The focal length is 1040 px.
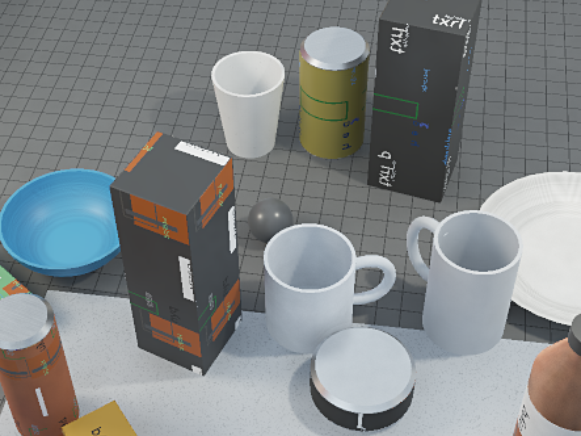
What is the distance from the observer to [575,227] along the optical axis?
0.990 metres

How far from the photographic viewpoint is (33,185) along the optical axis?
0.986 meters

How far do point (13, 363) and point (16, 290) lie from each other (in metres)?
0.158

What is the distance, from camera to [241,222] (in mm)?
1002

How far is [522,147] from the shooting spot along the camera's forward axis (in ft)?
3.522

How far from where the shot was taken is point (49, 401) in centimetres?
78.9

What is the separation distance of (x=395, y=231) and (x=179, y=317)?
0.258 metres

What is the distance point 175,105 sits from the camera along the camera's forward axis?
1.123 m

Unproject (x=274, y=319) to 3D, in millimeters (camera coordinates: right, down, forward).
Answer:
(-14, 86, 881)

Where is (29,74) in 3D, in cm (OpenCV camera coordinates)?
(-29.7, -16.3, 116.3)

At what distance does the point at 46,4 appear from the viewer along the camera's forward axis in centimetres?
125.8

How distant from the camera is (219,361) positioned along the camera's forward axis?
0.886 m
